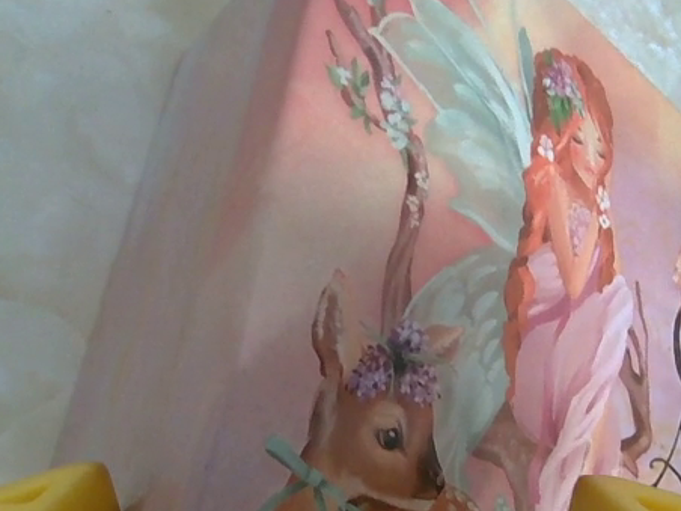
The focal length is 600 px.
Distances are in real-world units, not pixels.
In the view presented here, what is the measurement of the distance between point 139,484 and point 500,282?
0.230 feet

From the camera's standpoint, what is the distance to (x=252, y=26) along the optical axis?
0.382 feet

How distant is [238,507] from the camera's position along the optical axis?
7.3cm

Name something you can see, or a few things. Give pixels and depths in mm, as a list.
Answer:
- box (321,299): 86 mm

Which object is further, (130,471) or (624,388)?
(624,388)

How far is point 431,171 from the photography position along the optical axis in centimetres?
10.4

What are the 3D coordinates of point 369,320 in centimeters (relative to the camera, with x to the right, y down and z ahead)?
(0.4, 1.0, 9.0)

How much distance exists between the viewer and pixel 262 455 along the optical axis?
7.6 cm

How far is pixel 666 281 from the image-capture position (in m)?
0.147

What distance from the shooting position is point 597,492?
0.084m

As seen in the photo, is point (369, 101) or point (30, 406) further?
point (30, 406)

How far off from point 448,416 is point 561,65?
0.086 meters

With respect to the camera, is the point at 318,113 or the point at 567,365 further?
the point at 567,365

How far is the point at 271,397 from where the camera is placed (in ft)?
0.256

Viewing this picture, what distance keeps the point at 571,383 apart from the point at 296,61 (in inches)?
3.15

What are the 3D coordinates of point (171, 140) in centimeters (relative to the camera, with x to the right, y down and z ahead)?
(-4.1, -2.8, 14.5)

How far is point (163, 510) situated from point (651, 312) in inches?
4.64

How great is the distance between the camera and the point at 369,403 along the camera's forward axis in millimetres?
87
